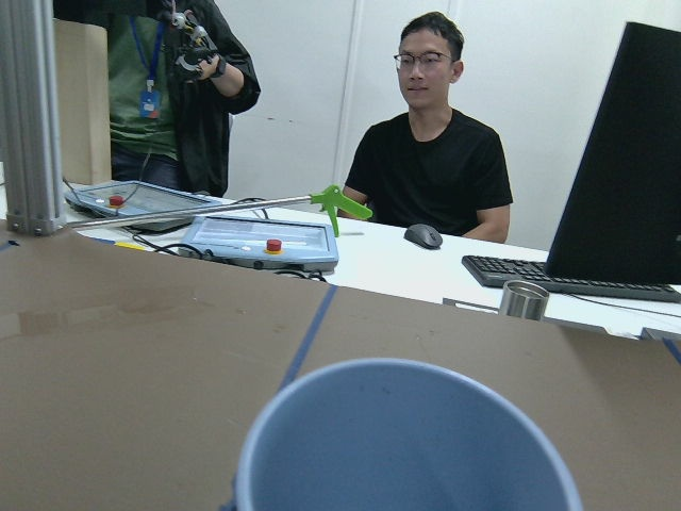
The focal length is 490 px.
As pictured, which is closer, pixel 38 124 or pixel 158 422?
pixel 158 422

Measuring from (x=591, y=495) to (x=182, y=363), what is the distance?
0.327 metres

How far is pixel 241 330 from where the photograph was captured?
48.7 centimetres

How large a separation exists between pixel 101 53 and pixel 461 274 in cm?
106.1

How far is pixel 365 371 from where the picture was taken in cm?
18.8

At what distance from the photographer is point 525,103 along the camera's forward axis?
7.738 feet

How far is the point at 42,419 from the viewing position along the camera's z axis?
337 mm

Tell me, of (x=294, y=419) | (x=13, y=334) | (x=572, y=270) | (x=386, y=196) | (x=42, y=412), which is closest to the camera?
(x=294, y=419)

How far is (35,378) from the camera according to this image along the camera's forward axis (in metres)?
0.377

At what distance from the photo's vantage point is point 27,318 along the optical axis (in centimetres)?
45.6

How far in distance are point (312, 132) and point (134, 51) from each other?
1049 millimetres

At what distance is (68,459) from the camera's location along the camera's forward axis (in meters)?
0.308

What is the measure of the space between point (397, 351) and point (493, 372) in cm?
9.3

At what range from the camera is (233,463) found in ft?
1.061

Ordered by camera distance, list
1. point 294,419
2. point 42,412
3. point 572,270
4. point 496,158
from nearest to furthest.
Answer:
point 294,419
point 42,412
point 572,270
point 496,158

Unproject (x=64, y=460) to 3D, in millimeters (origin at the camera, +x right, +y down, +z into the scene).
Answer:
(-174, 129, 307)

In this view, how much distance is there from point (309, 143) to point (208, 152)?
0.898 metres

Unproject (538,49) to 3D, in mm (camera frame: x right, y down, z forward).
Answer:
(917, -951, 2286)

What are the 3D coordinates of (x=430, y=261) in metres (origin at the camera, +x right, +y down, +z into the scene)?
(0.192, 0.016, 1.068)

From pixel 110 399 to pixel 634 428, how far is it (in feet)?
1.397

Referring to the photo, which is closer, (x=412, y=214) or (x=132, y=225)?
(x=132, y=225)

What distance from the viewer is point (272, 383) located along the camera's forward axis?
411 millimetres
